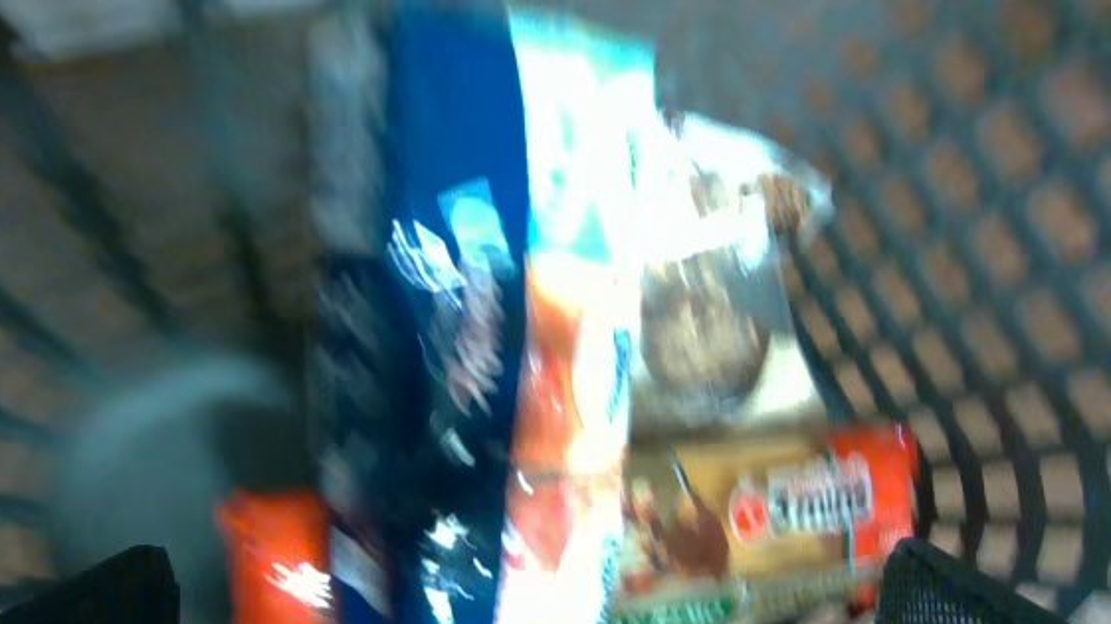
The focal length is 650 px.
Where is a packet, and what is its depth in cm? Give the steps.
Location: (769, 518)
Edge pixels: (750, 438), (769, 621)
Size in pixels = √((769 − 750)² + (621 − 438)²) = 184 px
True size ≈ 7.0 cm
Distance = focal length × true size ÷ size in pixels = 650 × 7.0 ÷ 184 = 24.7 cm
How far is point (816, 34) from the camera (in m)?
0.245
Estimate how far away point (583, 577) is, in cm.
15.2
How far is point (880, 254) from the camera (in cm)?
27.9
